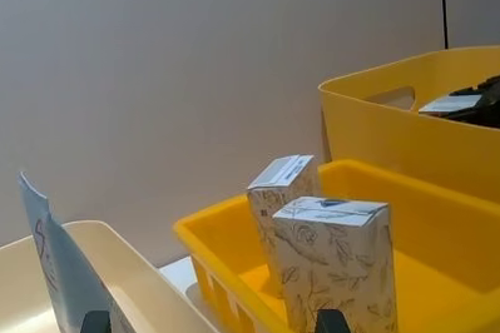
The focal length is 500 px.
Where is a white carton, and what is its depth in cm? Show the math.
Position in the image: (332, 243)
Edge pixels: (281, 278), (393, 270)
Span in pixels = sqrt((393 - 281)^2 + (278 - 270)^2) = 112 px
Real span ≈ 6.7 cm
Distance from the camera = focal length * real span / span in pixels = 500 * 6.7 / 112 = 29.9 cm
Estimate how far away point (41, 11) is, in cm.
40.6
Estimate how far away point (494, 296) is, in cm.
23.6
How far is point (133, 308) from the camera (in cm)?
43.8
